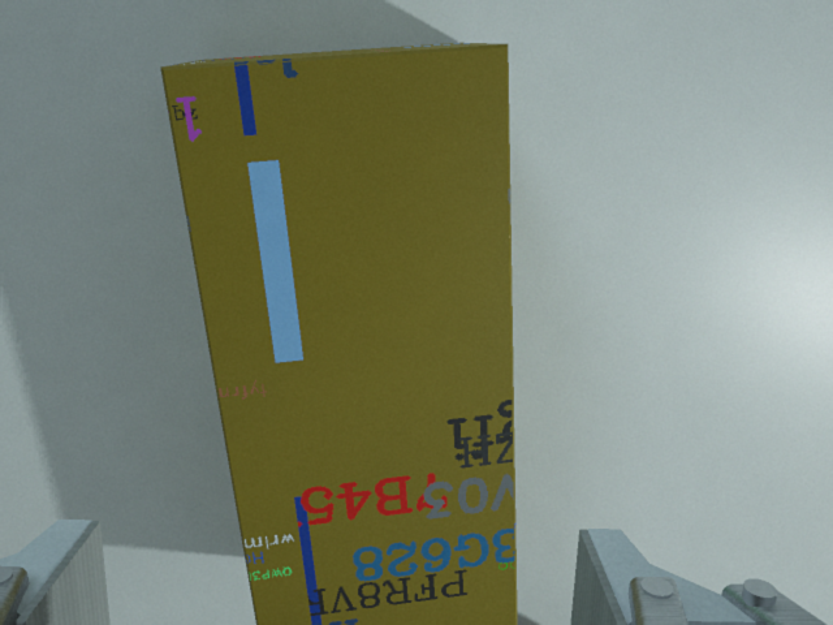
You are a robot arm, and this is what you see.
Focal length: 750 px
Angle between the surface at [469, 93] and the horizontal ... 0 degrees
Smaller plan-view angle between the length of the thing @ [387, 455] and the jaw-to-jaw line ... 85 degrees
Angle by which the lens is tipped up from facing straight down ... 21 degrees
